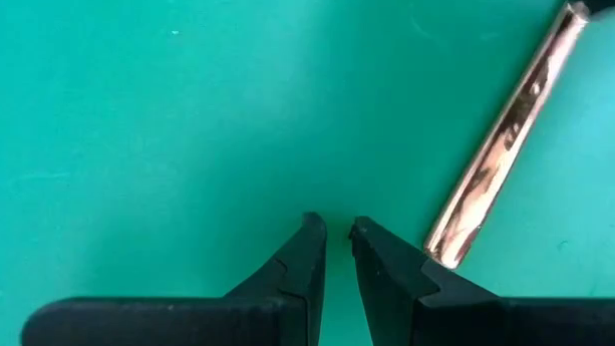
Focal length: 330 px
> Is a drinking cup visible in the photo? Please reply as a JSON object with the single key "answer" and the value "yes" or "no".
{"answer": "no"}
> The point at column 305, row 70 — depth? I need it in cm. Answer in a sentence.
Looking through the camera, the point at column 305, row 70 is about 10.6 cm away.
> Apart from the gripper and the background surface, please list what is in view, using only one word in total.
Handle
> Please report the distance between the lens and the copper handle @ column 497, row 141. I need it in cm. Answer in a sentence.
The distance from the camera to the copper handle @ column 497, row 141 is 11.3 cm.
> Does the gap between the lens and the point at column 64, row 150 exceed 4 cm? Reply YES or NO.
YES
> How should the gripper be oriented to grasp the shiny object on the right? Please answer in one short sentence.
The jaws should be rotated to close across its narrow width.
